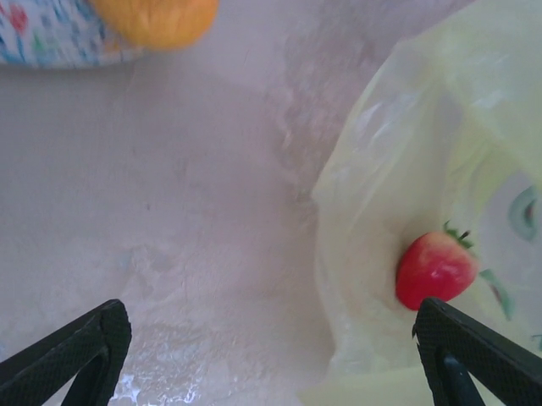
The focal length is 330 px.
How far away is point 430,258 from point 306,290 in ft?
0.389

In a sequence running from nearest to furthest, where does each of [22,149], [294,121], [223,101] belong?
1. [22,149]
2. [223,101]
3. [294,121]

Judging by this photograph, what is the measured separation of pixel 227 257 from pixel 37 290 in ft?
0.326

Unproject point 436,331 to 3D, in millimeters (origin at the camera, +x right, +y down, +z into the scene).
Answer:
(43, 33, 82)

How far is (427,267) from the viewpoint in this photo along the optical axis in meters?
0.280

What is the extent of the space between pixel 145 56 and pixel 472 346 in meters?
0.206

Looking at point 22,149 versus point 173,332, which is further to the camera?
point 173,332

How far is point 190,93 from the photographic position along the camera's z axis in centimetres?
20.8

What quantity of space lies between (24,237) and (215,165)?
0.353ft

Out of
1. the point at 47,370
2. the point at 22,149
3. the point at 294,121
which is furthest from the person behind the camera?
the point at 294,121

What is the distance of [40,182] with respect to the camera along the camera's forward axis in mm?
155

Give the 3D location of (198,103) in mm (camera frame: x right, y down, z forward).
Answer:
(-44, -62, 211)

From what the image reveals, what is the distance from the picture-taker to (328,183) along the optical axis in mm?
272

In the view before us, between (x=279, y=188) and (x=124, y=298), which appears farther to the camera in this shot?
(x=279, y=188)

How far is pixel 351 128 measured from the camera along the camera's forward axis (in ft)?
0.979

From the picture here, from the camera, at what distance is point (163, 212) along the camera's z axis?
188 millimetres

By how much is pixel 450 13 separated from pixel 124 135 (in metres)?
0.500

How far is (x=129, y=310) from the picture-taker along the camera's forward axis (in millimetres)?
171

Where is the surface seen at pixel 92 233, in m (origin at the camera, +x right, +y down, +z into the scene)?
(-0.088, 0.017, 0.165)

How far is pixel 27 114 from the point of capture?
6.13 inches

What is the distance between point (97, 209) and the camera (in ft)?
0.552

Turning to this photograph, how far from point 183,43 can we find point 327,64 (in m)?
0.163

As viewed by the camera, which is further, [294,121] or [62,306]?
[294,121]
